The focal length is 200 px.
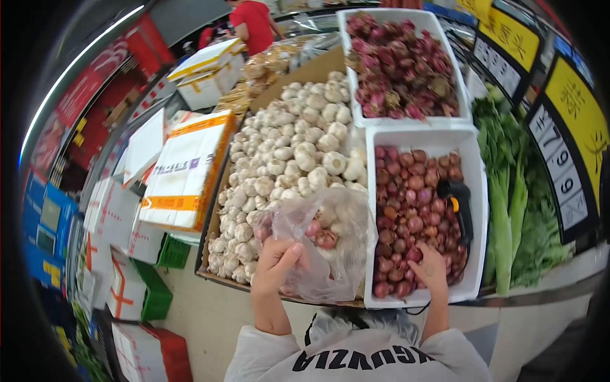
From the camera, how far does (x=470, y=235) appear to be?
36.2 centimetres

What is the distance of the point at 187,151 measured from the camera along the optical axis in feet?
2.335

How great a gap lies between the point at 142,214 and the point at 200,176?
15.57 inches

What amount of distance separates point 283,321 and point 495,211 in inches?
22.60

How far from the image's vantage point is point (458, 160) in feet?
1.400

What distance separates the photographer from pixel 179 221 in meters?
0.574

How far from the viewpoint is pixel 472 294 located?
30.2 cm

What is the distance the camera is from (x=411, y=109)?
0.356m

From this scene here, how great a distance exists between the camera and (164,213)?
0.599m

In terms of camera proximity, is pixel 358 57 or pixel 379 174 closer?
pixel 358 57

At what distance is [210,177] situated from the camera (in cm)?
66.7

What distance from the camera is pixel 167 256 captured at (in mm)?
1290

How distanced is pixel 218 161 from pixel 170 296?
1.645 metres

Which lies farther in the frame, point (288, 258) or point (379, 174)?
point (379, 174)

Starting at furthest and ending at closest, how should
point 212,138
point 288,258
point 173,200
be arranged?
point 212,138, point 173,200, point 288,258

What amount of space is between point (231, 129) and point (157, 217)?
0.500 metres

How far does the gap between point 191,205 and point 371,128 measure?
619 millimetres

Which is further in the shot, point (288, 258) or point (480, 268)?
point (480, 268)

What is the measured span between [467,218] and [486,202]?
6.9 cm

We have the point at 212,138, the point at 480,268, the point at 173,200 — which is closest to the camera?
the point at 480,268

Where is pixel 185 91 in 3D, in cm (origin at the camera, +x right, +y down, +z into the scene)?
(-105.9, -81.1, 113.5)

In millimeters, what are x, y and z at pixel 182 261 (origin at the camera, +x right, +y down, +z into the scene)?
(-1305, 651, 1468)

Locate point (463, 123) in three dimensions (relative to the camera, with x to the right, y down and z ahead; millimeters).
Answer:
(345, -166, 346)
